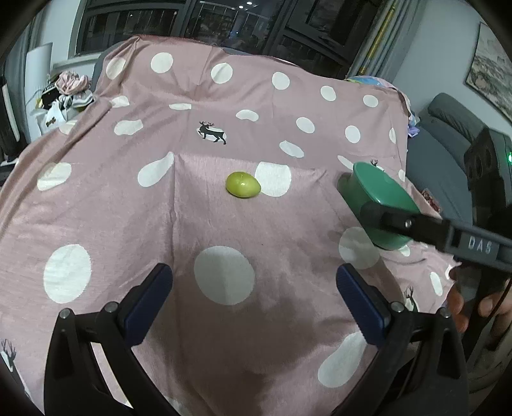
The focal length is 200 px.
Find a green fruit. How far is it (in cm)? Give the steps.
Pixel: (243, 185)
Endpoints: (225, 185), (260, 185)
Size in pixels = 260 - 225 = 35 px
True size ~ 5.0 cm
Depth = focal length * true size / size in pixels = 200 * 5.0 / 35 = 28.6 cm
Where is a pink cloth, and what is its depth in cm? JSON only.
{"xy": [128, 208], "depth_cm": 20.7}
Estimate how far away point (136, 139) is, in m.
0.296
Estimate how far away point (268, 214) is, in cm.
28.5
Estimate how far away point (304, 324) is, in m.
0.177
